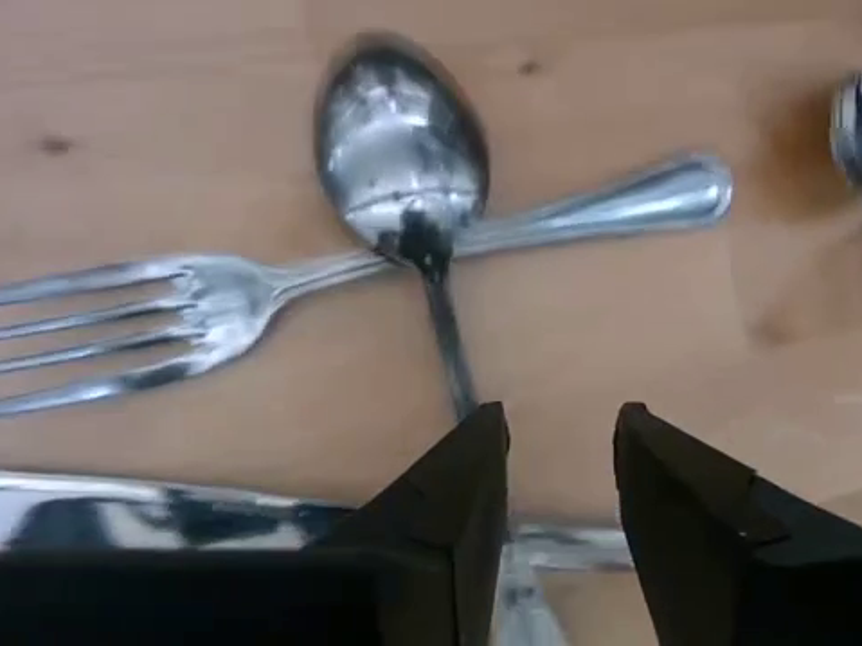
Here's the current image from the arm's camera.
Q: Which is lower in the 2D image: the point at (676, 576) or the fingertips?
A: In the 2D image, the point at (676, 576) appears lower than the fingertips.
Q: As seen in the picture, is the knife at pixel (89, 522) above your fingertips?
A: No.
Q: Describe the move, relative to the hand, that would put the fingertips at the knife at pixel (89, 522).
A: 0.10 m left, 0.02 m down and 0.00 m forward in the gripper frame.
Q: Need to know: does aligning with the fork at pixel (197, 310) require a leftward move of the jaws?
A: Yes
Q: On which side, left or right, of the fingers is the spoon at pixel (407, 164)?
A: Left, that's it.
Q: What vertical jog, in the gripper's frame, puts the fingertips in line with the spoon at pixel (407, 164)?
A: Should be 0.04 m up.
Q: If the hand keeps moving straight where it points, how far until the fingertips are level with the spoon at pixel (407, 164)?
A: 0.04 m more.
